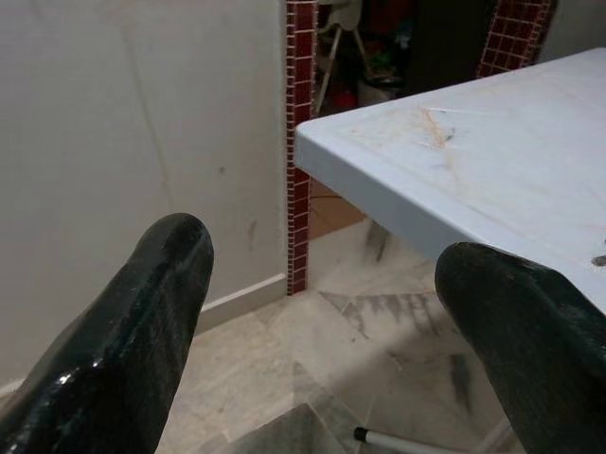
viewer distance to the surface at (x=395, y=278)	119.3 centimeters
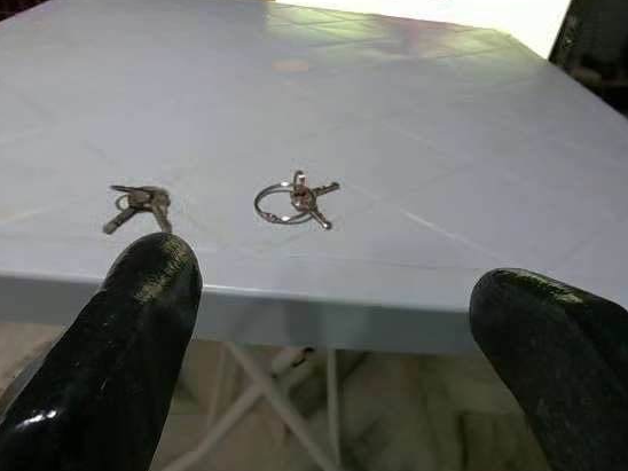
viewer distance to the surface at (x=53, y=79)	45.7 centimeters
